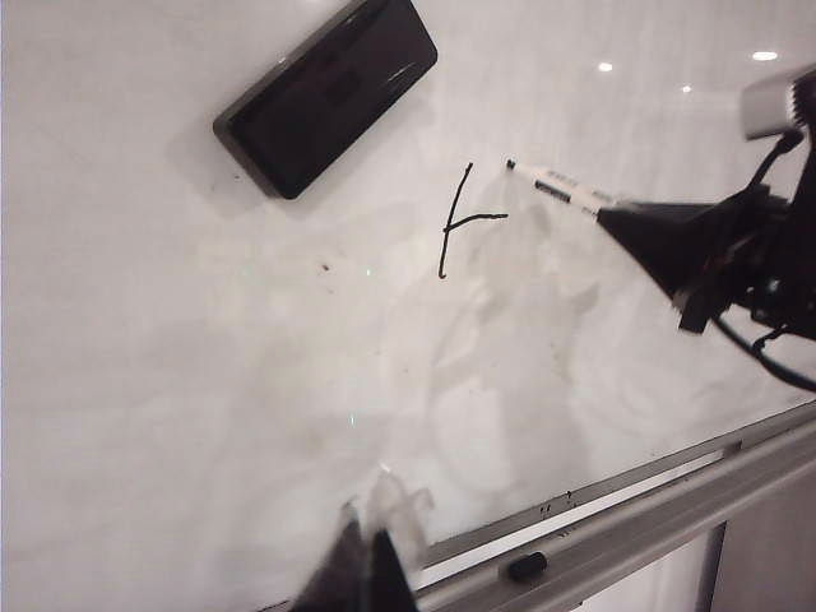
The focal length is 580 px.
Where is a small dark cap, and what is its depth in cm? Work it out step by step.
Pixel: (527, 566)
Edges: (507, 577), (546, 559)
Size in pixels = √((546 - 507)² + (577 - 559)²) = 43 px
Real size ≈ 3.9 cm
Depth = focal length · real size / size in pixels = 580 · 3.9 / 43 = 52.6 cm
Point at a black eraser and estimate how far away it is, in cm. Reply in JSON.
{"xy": [325, 94], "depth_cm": 29.4}
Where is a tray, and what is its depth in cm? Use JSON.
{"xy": [636, 517], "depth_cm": 59.7}
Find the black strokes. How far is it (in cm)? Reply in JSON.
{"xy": [448, 228], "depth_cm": 39.3}
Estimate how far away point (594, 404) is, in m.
0.547
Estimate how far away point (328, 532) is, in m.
0.398
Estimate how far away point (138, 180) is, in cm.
27.8
